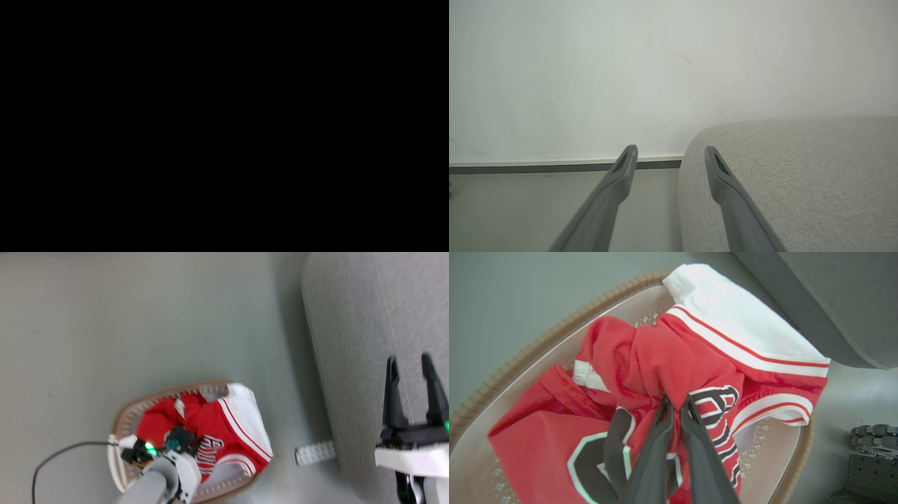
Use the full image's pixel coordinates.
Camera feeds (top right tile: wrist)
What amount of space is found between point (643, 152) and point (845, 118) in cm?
59.7

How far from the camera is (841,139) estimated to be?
263mm

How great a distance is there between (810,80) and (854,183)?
512 mm

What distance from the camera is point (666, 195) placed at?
2.045 feet

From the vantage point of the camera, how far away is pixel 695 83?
1.807ft

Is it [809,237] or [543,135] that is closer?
[809,237]

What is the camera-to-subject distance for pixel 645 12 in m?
0.439

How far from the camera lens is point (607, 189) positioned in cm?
7.8

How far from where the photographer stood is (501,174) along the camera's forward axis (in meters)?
0.683

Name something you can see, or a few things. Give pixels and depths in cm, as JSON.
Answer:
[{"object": "baseboard", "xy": [554, 162], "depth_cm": 67.2}, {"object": "seat", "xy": [799, 175], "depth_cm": 21.4}, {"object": "white wall", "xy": [624, 70], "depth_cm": 51.5}]

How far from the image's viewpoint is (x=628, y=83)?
1.761 feet

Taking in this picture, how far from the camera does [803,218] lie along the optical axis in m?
0.172

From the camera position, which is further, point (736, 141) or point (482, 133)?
point (482, 133)

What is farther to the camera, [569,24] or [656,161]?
[656,161]

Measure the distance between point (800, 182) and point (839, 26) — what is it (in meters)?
0.581

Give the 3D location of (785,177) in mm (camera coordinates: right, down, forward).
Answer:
(144, 49, 216)

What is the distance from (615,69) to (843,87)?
2.563 ft

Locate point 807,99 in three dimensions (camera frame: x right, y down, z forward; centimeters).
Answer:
(48.3, -14.6, 59.9)
